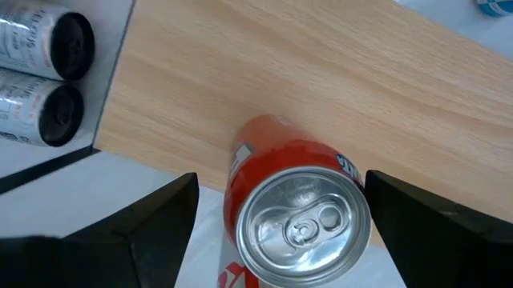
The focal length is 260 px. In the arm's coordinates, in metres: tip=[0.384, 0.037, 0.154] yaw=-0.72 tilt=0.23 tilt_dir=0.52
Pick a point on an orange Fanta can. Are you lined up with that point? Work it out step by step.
Orange Fanta can: pixel (296, 203)
Where the gripper would land: (281, 188)
Offset right in the picture ≈ 0.006 m
Offset up in the picture ≈ -0.005 m
Picture right, in the arm's axes = (cos(yaw), sin(yaw)) = (cos(-0.72), sin(-0.72)) = (0.752, -0.659)
Picture up, in the arm's axes = (-sin(yaw), cos(yaw)) = (0.659, 0.752)
Move = offset right * picture right + offset up * picture up = 0.006 * (0.752, -0.659) + (-0.005) * (0.659, 0.752) = (0.001, -0.008) m
Target = tip + move = (0.384, 0.037) + (0.001, -0.008) = (0.385, 0.029) m
Distance to move = sqrt(0.001^2 + (-0.008)^2) = 0.008 m
Lined up (within 0.02 m)? 0.008 < 0.02, so yes
